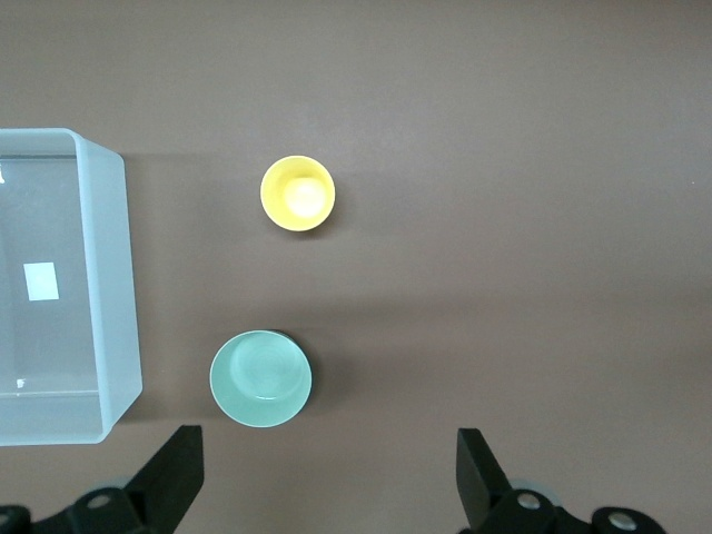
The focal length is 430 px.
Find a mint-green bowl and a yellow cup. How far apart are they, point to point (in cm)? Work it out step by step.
Mint-green bowl: at (260, 373), depth ~ 55.6 cm
Yellow cup: at (297, 194), depth ~ 51.9 cm
Difference in the image plane ~ 23.1 cm
Depth difference = 55.6 - 51.9 = 3.7 cm
Total distance = sqrt(difference in the image plane**2 + depth difference**2) = sqrt(23.1**2 + 3.7**2) = 23.4 cm
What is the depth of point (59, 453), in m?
0.568
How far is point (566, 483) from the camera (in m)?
0.604
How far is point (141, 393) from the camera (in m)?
0.560
